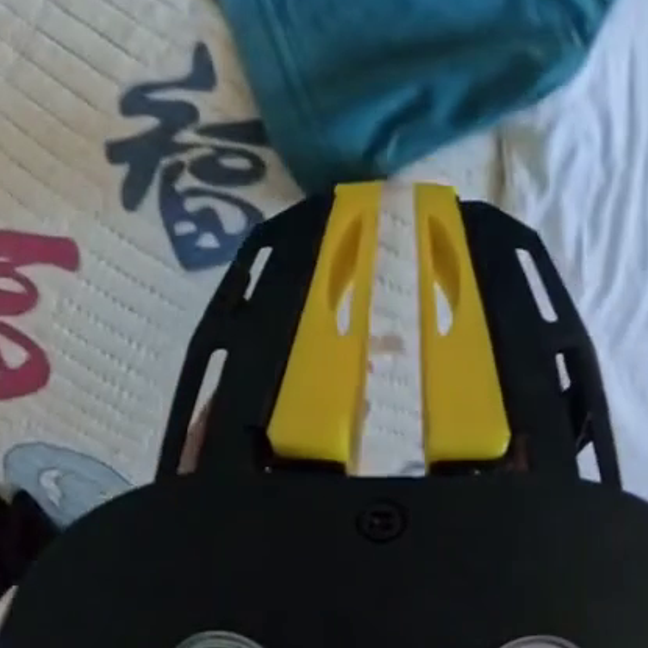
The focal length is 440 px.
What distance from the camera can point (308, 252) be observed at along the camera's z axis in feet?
0.318

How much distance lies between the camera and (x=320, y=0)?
137mm

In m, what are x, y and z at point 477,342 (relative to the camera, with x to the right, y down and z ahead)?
(0.028, 0.004, 0.078)

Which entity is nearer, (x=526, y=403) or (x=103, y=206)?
(x=526, y=403)

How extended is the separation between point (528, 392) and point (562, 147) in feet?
0.486

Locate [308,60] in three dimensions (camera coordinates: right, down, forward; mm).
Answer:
(-9, -99, 146)

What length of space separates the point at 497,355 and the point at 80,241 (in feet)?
0.542

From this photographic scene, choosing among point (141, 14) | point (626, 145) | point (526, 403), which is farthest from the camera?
point (626, 145)

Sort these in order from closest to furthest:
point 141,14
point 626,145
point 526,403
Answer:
1. point 526,403
2. point 141,14
3. point 626,145

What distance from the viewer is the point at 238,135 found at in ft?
0.515

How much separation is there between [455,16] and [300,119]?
7.8 centimetres

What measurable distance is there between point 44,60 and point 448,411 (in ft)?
0.633

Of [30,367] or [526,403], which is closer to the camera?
[526,403]

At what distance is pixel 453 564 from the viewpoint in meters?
0.052

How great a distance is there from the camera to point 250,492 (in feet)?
0.200

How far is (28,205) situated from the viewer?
0.161 metres

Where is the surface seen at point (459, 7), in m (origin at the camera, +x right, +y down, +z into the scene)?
(0.054, -0.126, 0.138)

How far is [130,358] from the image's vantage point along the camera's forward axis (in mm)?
189

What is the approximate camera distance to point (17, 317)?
7.06 inches

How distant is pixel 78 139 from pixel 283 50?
0.301 feet

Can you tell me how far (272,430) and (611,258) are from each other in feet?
0.647

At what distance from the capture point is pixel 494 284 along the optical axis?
3.36 inches

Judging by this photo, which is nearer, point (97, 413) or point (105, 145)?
point (105, 145)
